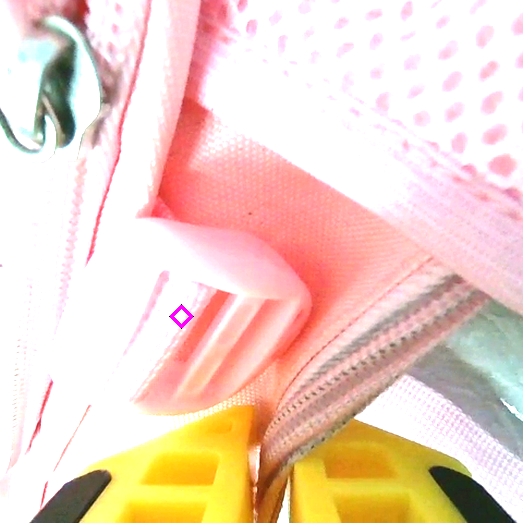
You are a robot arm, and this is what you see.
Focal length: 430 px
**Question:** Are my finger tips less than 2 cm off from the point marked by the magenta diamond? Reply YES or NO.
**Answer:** NO

